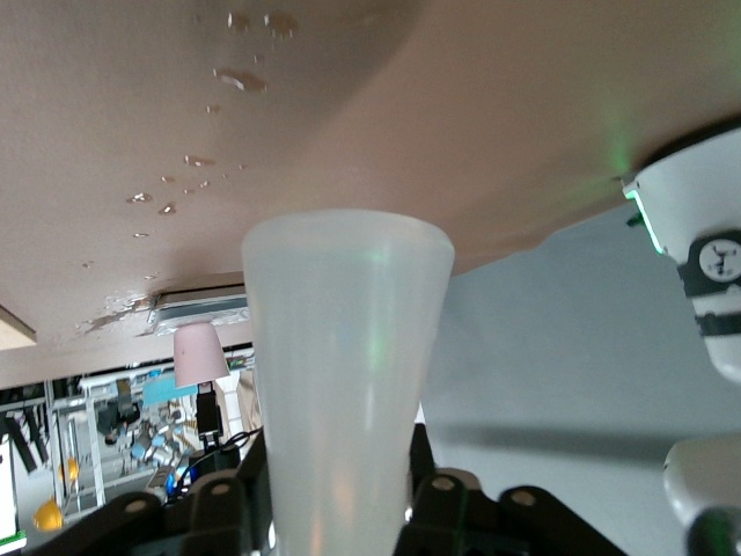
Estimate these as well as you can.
Q: Is the bottle at pixel (342,381) within a radius of 1 inch around the gripper fingertips?
A: No.
